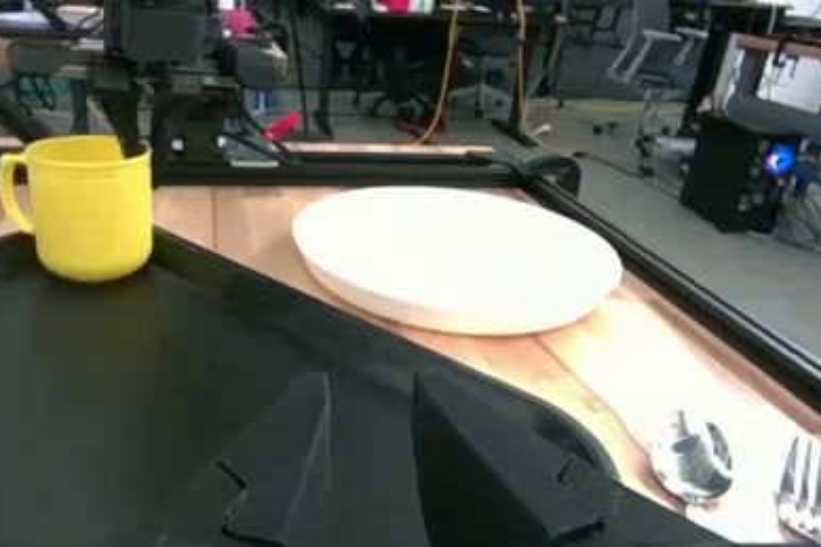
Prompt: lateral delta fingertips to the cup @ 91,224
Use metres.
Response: 0.170 metres left

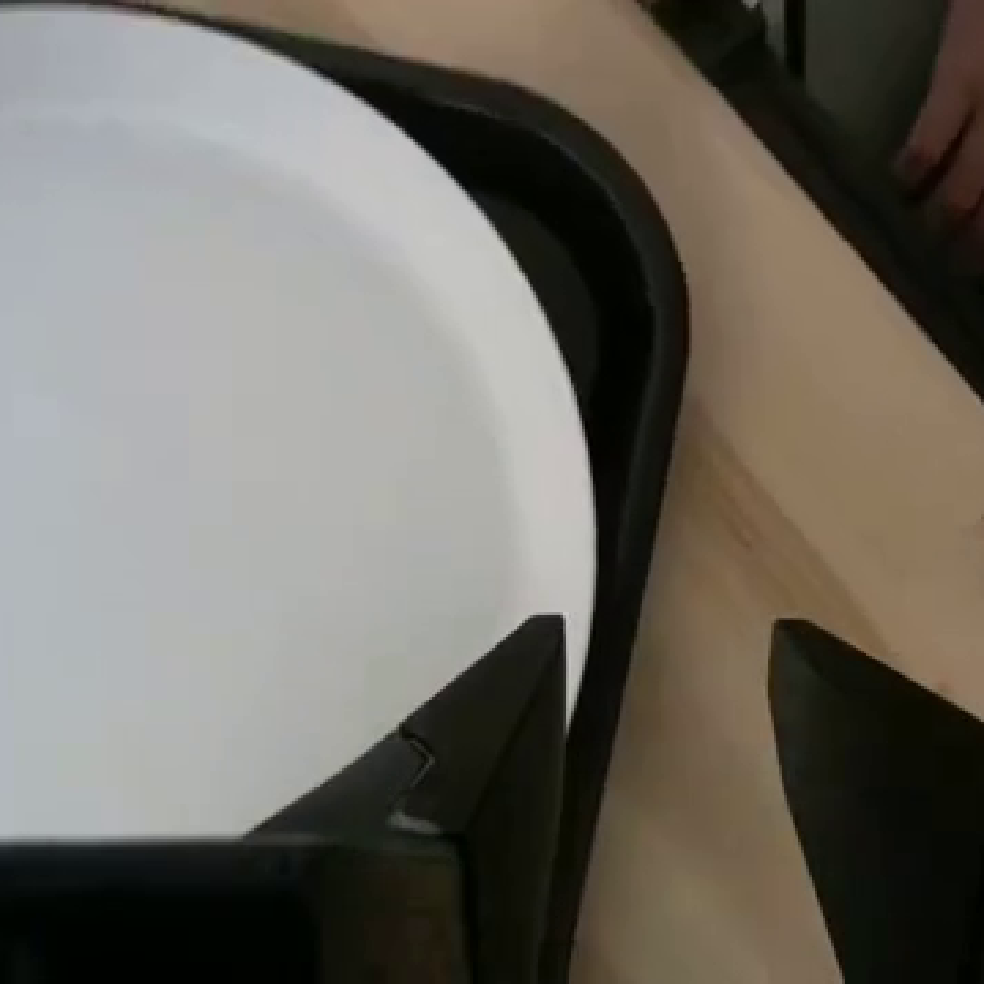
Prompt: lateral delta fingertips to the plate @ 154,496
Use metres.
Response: 0.134 metres left

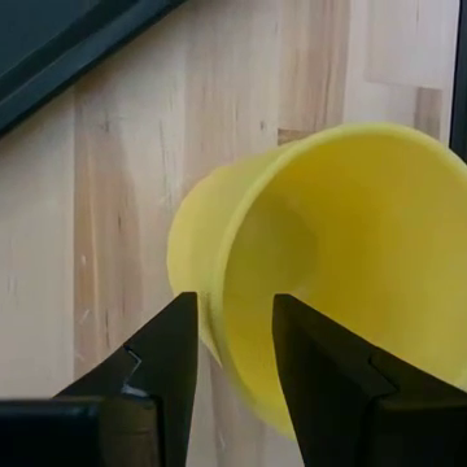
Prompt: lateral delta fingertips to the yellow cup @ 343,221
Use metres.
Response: 0.049 metres right

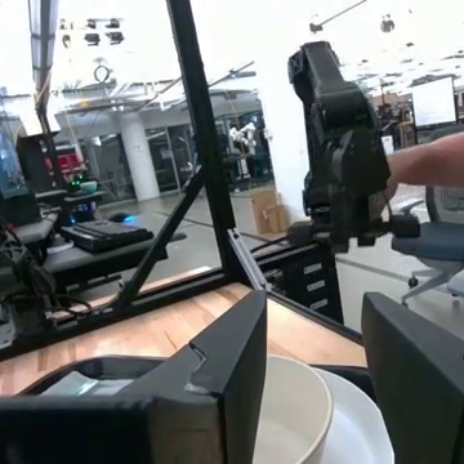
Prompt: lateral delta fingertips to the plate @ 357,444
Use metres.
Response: 0.056 metres right

